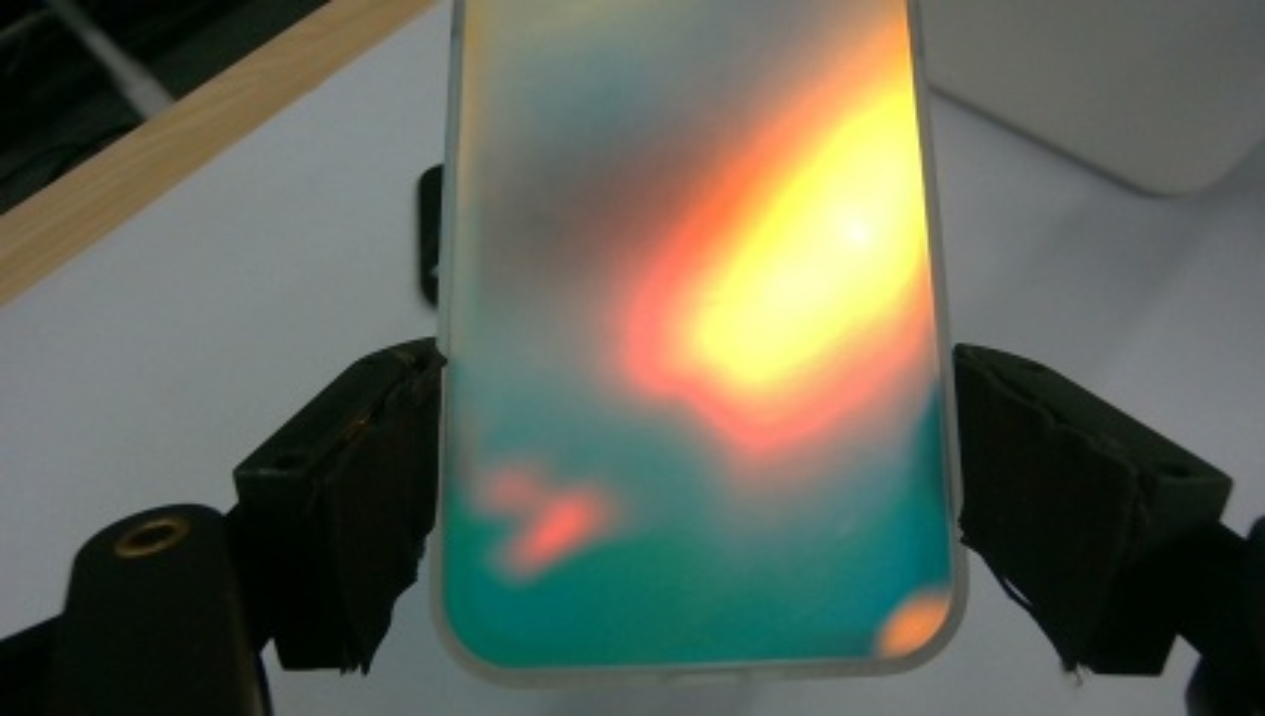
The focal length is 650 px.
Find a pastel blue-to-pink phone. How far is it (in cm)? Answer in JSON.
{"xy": [696, 511], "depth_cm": 8.1}
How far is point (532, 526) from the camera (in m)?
0.081
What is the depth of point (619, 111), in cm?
8.8
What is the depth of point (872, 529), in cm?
8.3
